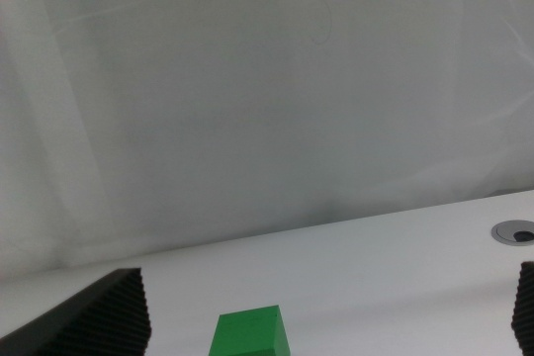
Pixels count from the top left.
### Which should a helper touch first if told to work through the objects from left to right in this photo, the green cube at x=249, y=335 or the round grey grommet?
The green cube.

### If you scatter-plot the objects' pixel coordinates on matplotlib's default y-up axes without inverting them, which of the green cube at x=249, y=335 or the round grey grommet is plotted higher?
The green cube.

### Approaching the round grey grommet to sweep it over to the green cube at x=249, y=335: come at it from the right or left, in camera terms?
Right.

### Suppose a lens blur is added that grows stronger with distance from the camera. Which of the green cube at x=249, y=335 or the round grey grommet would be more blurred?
The round grey grommet.

